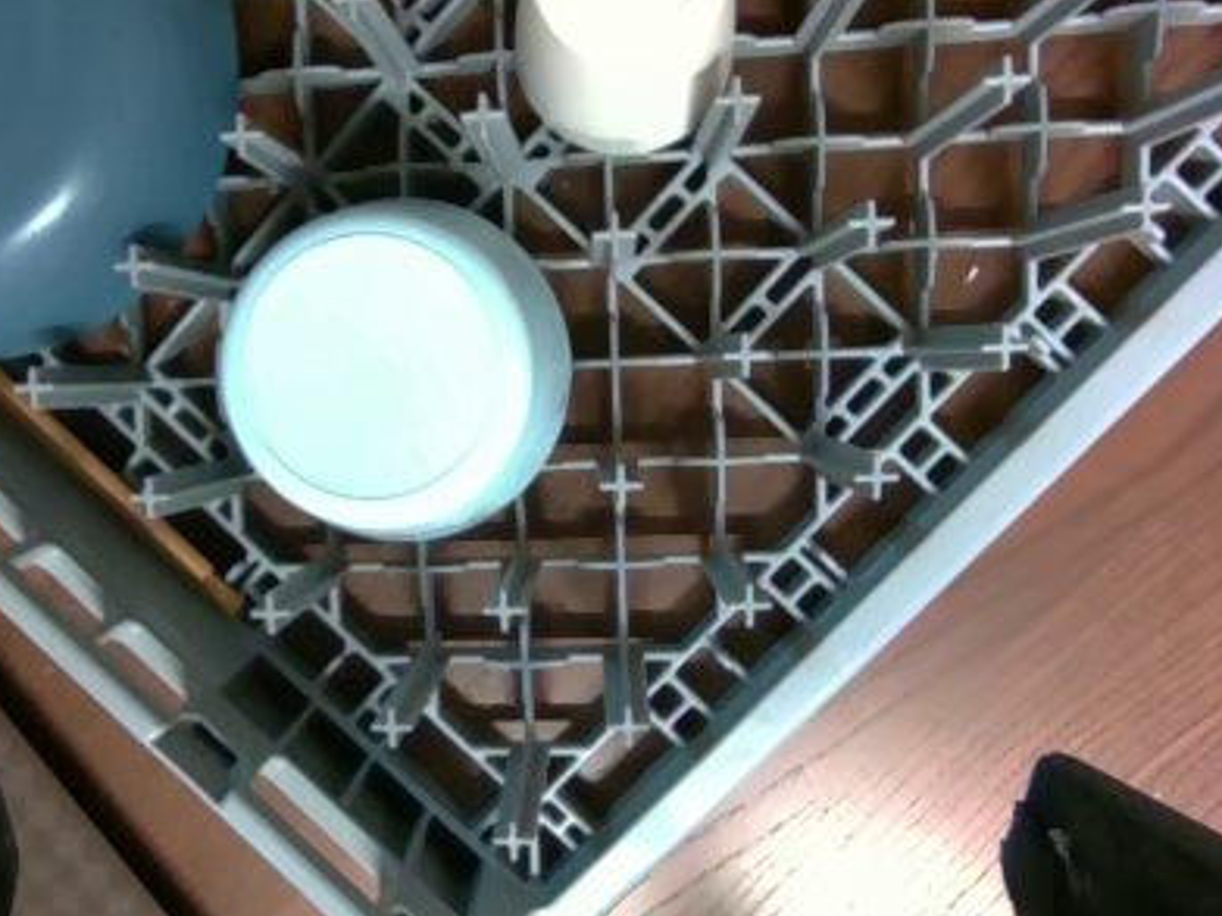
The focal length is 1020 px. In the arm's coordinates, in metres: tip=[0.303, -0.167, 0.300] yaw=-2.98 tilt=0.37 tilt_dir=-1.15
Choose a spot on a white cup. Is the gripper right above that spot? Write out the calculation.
White cup: at (623, 4)
Going straight down, the gripper lands at: (575, 515)
Gap right in the image ≈ 0.014 m
Gap up in the image ≈ 0.154 m
Image right, in the arm's axes = (cos(yaw), sin(yaw)) = (cos(-2.98), sin(-2.98)) = (-0.987, -0.161)
Image up, in the arm's axes = (-sin(yaw), cos(yaw)) = (0.161, -0.987)
Move = gap right * image right + gap up * image up = 0.014 * (-0.987, -0.161) + 0.154 * (0.161, -0.987) = (0.011, -0.154) m
New position = tip + move = (0.303, -0.167) + (0.011, -0.154) = (0.314, -0.321) m
Length of the move = sqrt(0.011^2 + (-0.154)^2) = 0.154 m
Lined up (within 0.02 m)? 0.154 >= 0.02, so no
